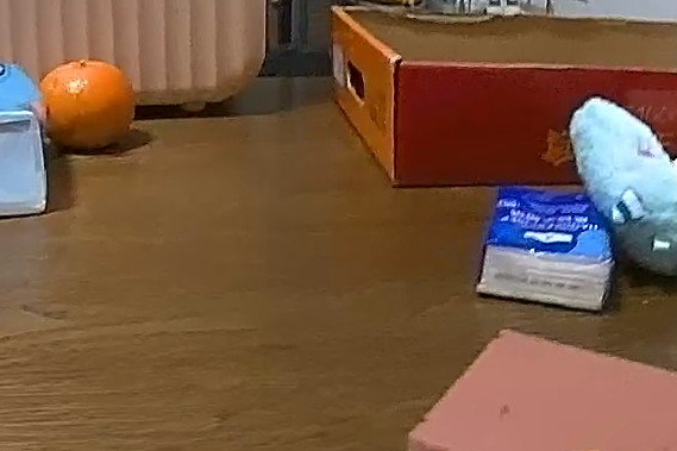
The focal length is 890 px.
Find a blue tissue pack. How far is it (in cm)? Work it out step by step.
Position in the image: (546, 240)
Edge pixels: (485, 236), (613, 255)
Size in the image = √((613 − 485)² + (255 − 236)²) = 129 px
Physical size ≈ 5.4 cm
Distance from the camera = focal length × physical size / size in the image = 890 × 5.4 / 129 = 37.3 cm
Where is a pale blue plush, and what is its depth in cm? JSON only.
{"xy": [632, 182], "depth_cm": 36.1}
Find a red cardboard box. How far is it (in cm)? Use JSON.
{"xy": [453, 101], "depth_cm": 47.6}
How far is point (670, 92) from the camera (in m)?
0.484
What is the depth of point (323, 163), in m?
0.541
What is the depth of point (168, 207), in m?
0.468
